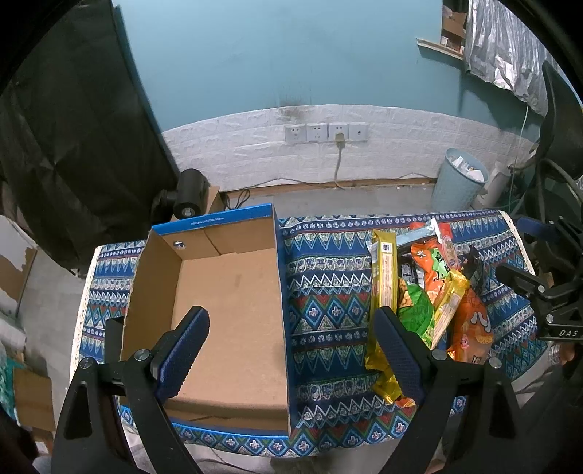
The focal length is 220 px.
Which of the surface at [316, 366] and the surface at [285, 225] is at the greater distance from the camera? The surface at [285, 225].
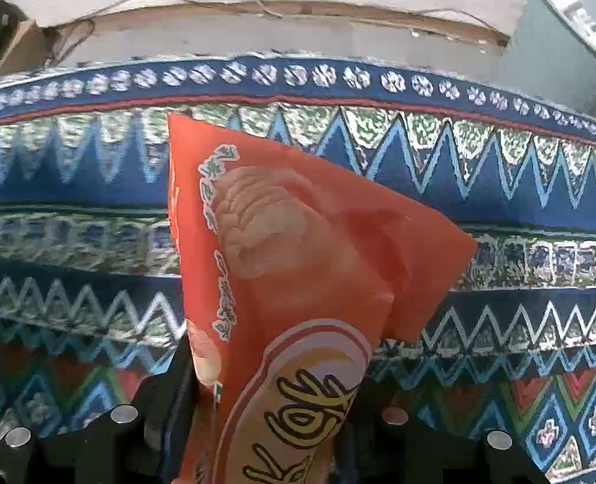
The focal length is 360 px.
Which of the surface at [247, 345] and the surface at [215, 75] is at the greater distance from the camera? The surface at [215, 75].
